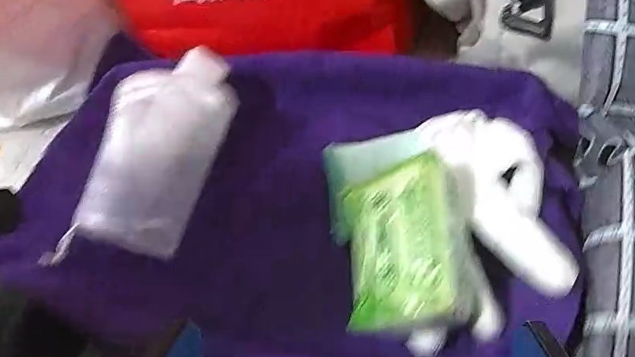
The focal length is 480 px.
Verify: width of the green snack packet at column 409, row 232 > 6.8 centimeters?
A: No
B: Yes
A

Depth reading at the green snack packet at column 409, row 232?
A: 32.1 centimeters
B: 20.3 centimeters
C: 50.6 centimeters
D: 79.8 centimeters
B

